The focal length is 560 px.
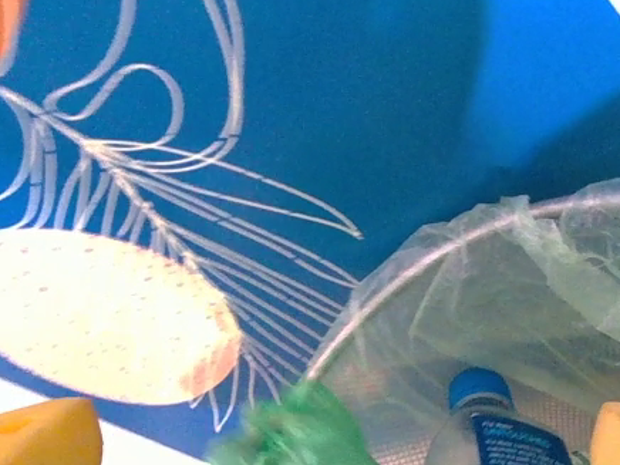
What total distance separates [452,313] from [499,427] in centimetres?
5.2

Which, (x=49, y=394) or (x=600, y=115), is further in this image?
(x=49, y=394)

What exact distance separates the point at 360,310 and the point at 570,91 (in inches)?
5.03

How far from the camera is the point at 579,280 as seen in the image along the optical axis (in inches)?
7.88

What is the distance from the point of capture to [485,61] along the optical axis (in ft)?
0.62

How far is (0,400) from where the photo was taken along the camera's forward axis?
0.41 m

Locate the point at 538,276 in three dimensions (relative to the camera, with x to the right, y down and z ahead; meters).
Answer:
(0.092, 0.018, 0.221)

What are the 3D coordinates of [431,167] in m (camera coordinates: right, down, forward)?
(0.049, -0.026, 0.224)

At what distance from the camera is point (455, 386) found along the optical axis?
0.27 metres

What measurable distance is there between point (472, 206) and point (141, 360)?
0.754 ft

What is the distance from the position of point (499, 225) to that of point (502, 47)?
65 millimetres

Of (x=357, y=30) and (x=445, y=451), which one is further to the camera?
(x=445, y=451)

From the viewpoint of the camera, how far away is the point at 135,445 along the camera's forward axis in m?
0.45

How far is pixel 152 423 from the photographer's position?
417mm

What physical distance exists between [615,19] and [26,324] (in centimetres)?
33.8

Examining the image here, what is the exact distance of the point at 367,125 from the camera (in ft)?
0.70

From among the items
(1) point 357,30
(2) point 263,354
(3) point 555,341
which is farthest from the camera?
(2) point 263,354

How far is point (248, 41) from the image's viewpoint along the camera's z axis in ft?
0.64

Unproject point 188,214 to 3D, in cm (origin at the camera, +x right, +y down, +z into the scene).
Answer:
(-5.5, -0.8, 25.8)

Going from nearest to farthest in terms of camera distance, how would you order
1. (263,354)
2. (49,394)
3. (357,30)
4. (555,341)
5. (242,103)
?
(357,30), (242,103), (555,341), (263,354), (49,394)

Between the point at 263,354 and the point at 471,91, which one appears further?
the point at 263,354

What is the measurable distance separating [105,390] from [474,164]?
297 mm

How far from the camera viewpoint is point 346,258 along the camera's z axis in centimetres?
26.8
